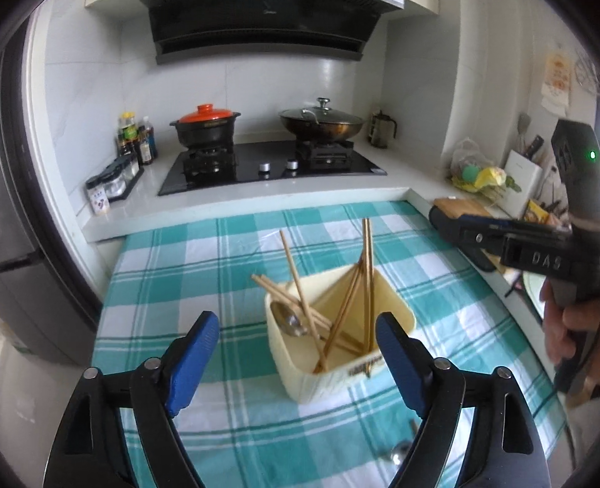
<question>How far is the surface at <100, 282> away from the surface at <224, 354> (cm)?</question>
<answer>Approximately 55.5 cm</answer>
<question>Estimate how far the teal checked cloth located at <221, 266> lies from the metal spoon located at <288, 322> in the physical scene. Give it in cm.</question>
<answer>Approximately 24.4 cm</answer>
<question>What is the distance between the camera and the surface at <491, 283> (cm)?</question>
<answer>Approximately 44.4 cm</answer>
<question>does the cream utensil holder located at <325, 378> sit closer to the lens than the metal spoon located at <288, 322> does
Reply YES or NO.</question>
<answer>YES</answer>
